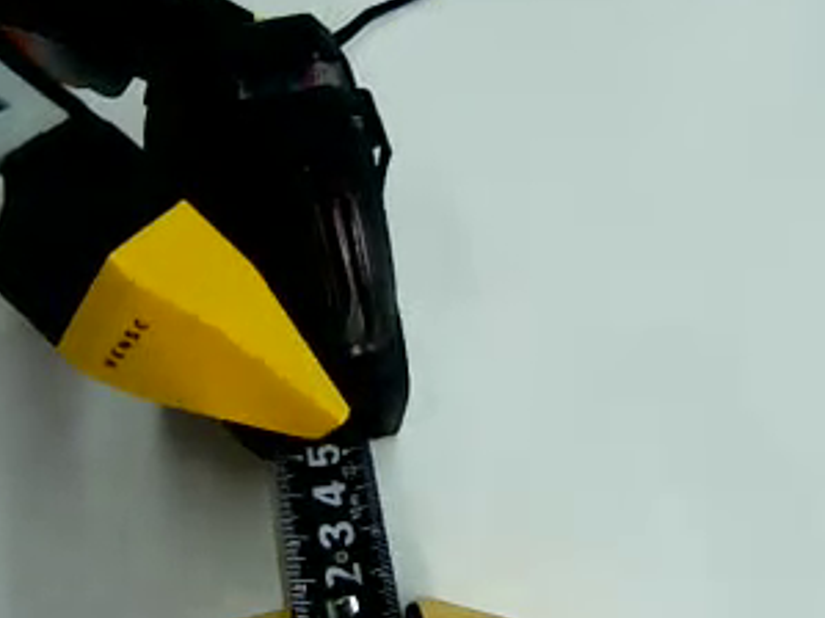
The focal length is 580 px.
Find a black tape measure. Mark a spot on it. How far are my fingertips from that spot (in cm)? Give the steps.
Where the fingertips would meet: at (381, 601), depth: about 12.5 cm
Black tape measure: at (332, 514), depth: about 11.9 cm
Ahead = object depth - fingertip depth = 11.9 - 12.5 = -0.6 cm
Right of the fingertips: about -1.1 cm
Down from the fingertips: about -2.4 cm
Straight-line distance = sqrt(ahead^2 + right^2 + down^2) = sqrt((-0.6)^2 + (-1.1)^2 + (-2.4)^2) = 2.7 cm
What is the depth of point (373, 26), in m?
0.252
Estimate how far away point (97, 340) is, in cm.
8.5
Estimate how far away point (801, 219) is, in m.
0.171
